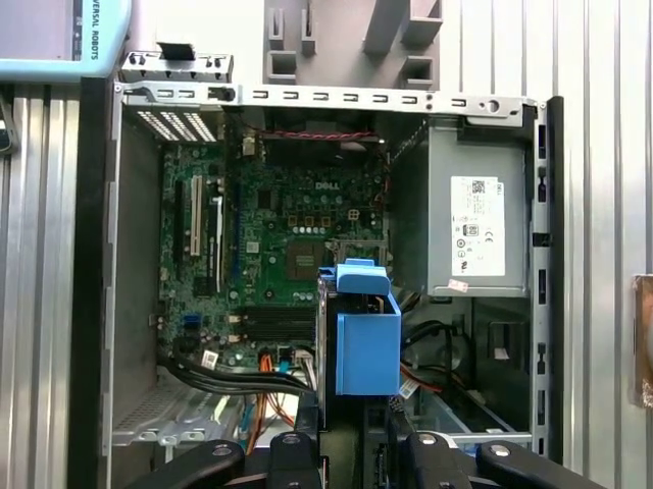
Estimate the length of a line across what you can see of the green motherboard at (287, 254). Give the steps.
Real span ≈ 24.5 cm
Edge pixels: (162, 250), (387, 258)
Apparent span = √((387 - 162)² + (258 - 250)²) = 225 px
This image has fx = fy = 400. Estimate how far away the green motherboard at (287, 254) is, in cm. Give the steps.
Depth = focal length × real span / apparent span = 400 × 24.5 / 225 = 43.6 cm
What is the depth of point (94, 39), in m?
0.423
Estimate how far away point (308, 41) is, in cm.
44.3
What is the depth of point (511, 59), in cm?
48.3
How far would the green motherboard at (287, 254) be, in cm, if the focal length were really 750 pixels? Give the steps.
Depth = focal length × real span / apparent span = 750 × 24.5 / 225 = 81.7 cm
